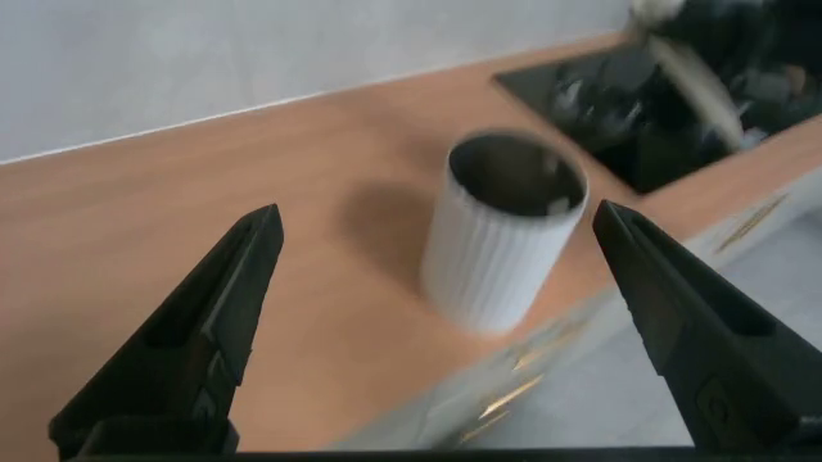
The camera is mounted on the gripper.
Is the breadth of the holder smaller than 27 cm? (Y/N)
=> Y
